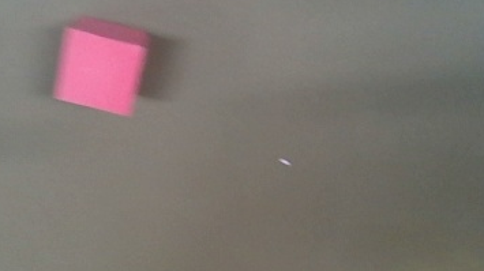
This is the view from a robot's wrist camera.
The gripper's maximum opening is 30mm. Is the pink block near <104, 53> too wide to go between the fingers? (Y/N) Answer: Y
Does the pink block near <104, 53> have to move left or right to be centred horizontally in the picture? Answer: right
